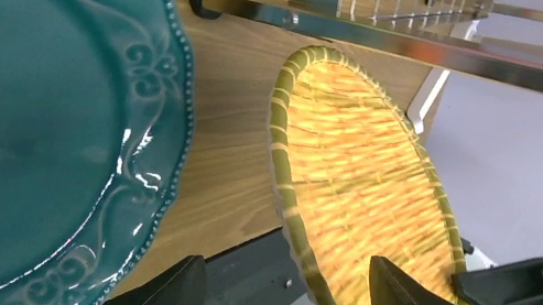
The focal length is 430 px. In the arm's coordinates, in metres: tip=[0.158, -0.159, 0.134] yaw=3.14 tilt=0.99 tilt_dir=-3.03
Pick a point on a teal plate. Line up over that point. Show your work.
Teal plate: pixel (36, 126)
Where the gripper would land: (75, 151)
Error right in the image: about -0.010 m
Error up in the image: about 0.019 m
Image right, in the arm's axes = (cos(yaw), sin(yaw)) = (cos(3.14), sin(3.14)) = (-1.000, 0.002)
Image up, in the arm's axes = (-sin(yaw), cos(yaw)) = (-0.002, -1.000)
Move = error right * image right + error up * image up = -0.010 * (-1.000, 0.002) + 0.019 * (-0.002, -1.000) = (0.010, -0.019) m
Goal = tip + move = (0.158, -0.159) + (0.010, -0.019) = (0.168, -0.178) m
Length of the move = sqrt(0.010^2 + (-0.019)^2) = 0.021 m
Already lined up (within 0.02 m)? 0.021 >= 0.02, so no
